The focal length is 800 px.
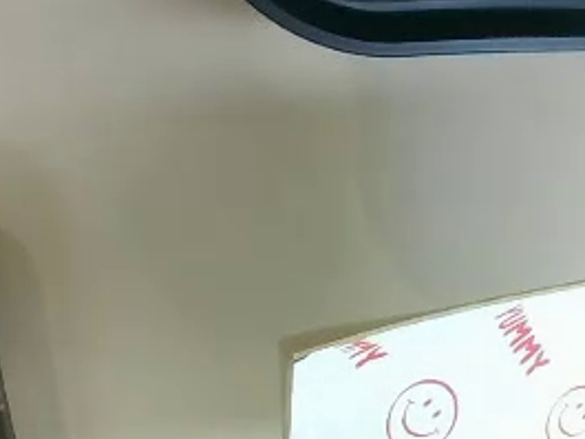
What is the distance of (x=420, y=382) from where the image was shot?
15.2cm

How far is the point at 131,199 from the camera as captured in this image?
1.150ft

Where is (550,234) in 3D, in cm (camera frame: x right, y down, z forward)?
(12.7, 0.6, 38.1)

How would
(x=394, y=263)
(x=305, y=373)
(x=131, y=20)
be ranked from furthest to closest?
(x=394, y=263), (x=131, y=20), (x=305, y=373)

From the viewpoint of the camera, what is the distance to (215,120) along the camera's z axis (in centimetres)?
35.0

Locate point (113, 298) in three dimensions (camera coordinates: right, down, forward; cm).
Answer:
(-8.1, 3.5, 35.6)

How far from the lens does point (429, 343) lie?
5.93 inches

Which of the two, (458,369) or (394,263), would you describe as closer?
(458,369)

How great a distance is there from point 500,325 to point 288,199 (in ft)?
0.70

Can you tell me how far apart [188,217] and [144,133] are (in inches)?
1.66

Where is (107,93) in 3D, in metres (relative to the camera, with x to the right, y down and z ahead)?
(-0.080, -0.056, 0.341)

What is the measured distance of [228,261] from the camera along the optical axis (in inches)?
14.22

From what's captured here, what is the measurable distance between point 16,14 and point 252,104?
112mm

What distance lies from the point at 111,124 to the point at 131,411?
13.4cm

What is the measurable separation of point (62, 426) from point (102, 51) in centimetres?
17.5

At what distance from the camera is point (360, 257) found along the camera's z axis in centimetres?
36.9

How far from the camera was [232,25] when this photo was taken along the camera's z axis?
34.4cm

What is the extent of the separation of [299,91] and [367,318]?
111 mm

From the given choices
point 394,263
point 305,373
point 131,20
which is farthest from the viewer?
point 394,263

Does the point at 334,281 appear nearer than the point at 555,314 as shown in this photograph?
No

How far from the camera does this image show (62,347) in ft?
1.17

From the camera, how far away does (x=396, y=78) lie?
35.8 centimetres

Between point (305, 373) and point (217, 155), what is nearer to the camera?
point (305, 373)
